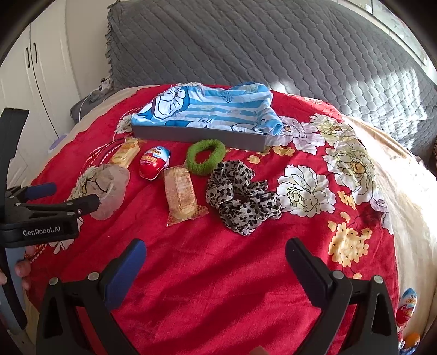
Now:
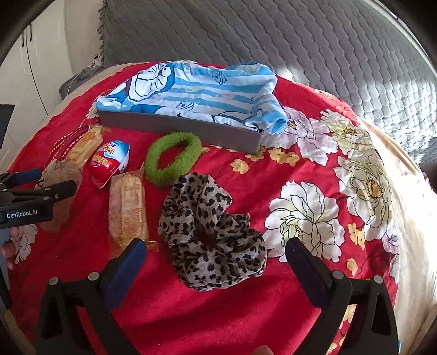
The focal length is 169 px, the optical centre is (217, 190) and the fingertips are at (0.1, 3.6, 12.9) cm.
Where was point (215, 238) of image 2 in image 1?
[248, 195]
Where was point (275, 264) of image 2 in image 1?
[288, 215]
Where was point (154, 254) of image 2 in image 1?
[203, 217]
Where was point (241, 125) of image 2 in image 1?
[252, 131]
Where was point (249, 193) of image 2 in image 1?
[263, 175]
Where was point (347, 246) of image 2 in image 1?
[339, 205]
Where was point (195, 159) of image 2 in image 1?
[222, 156]
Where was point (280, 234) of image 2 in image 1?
[288, 198]
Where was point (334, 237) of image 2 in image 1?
[327, 199]
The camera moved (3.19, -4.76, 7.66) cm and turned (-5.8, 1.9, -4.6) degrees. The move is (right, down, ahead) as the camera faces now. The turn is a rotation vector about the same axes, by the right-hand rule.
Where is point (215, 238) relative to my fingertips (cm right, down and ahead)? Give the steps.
Same point in image 1: (248, 195)
Lens distortion: small
Corrected for the turn = (248, 195) rotated by (5.8, -1.9, 4.6) degrees = (242, 180)
Shift in y = 180 - 238 = -58 px
Pixels from centre = 180 - 190 = -10 px
Depth = (focal length × move down - pixels from centre × move ahead) / shift = (169 × (-4.76) - (-10) × 7.66) / (-58) = (-804.44 - (-76.6)) / (-58) = -727.84 / (-58) = 12.5 cm
Right of the camera ≈ -0.2 cm
Down from the camera ≈ 3.7 cm
From the fingertips = (right, down, depth) - fingertips = (-0.2, 3.7, 12.5) - (0.1, 3.6, 12.9) = (-0.3, 0.1, -0.4) cm
Between the fingers? yes
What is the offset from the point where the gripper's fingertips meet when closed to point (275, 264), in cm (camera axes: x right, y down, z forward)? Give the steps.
Same point in image 1: (288, 215)
Lens distortion: too large to triangulate
Estimated depth ≈ 13.6 cm
Right of the camera ≈ 5.3 cm
Down from the camera ≈ 6.7 cm
From the fingertips = (right, down, depth) - fingertips = (5.3, 6.7, 13.6) - (0.1, 3.6, 12.9) = (5.2, 3.1, 0.7) cm
Between the fingers? no
